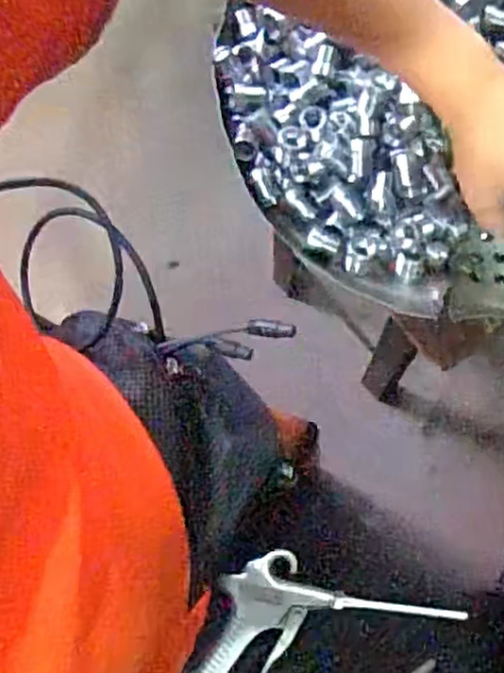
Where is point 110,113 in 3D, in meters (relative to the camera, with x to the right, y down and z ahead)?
(-0.216, -0.344, 1.096)

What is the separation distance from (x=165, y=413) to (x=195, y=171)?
2.272 feet

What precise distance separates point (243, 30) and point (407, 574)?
1.436 ft

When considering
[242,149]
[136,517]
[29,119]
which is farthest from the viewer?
[29,119]

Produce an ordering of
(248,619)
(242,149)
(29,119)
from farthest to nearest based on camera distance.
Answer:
1. (29,119)
2. (242,149)
3. (248,619)

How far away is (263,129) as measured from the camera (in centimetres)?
50.2

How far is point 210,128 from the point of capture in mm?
1092

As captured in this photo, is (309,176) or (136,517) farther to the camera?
(309,176)

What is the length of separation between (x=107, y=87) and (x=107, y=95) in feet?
0.041

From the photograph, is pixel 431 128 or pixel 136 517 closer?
pixel 136 517

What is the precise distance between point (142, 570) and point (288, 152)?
0.299 meters

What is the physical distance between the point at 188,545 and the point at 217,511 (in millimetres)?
31

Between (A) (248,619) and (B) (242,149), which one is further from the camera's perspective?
(B) (242,149)

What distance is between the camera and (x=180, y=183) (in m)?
1.105

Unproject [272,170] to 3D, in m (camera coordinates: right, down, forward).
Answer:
(0.016, -0.120, 0.506)

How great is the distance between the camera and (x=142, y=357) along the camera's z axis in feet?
1.582

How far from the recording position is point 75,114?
1.093m

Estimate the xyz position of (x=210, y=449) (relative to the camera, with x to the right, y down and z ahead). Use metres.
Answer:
(-0.029, 0.082, 0.496)

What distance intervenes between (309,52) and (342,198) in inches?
4.50

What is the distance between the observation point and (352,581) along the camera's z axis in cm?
47.9

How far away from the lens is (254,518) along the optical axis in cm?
49.3

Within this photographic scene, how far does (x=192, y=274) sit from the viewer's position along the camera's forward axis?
1114mm

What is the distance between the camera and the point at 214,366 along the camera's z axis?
497 mm
